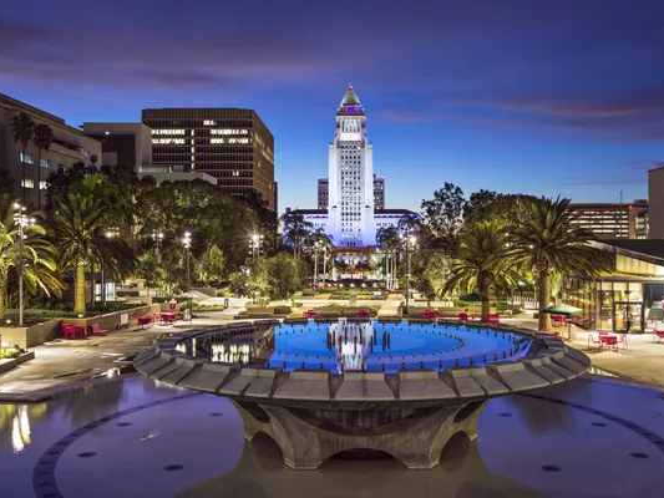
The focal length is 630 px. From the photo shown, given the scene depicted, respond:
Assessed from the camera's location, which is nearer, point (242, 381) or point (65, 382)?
point (242, 381)

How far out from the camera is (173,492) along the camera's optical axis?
42.8 ft

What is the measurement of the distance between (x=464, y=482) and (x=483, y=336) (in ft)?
24.1

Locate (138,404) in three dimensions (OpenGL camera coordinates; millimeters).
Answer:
(-6165, -4957, -20439)

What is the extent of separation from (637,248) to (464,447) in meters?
27.5

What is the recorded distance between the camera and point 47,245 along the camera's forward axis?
36.8m

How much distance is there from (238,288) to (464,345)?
3962 centimetres

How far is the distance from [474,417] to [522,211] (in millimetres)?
50941

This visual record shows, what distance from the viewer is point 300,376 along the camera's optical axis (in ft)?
42.4

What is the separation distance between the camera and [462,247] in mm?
40058

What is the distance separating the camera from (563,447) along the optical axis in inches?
617

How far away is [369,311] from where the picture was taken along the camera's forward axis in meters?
46.5

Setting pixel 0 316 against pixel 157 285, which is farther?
pixel 157 285

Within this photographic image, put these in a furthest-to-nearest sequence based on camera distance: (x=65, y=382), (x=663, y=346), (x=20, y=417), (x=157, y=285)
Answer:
(x=157, y=285) > (x=663, y=346) > (x=65, y=382) > (x=20, y=417)

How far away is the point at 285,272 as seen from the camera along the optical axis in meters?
53.5

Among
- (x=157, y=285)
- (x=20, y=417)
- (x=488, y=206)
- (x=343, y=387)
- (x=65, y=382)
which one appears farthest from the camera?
(x=488, y=206)

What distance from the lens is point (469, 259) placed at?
39.1 meters

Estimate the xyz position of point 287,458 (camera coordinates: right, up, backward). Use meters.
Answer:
(-1.04, -4.87, -14.76)

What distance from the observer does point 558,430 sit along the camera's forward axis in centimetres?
1726

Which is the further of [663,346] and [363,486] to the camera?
[663,346]

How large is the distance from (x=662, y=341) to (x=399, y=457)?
24910 mm

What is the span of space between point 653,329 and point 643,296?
6.87ft

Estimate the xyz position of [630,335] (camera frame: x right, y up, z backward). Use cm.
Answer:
(1729, -501, -3630)
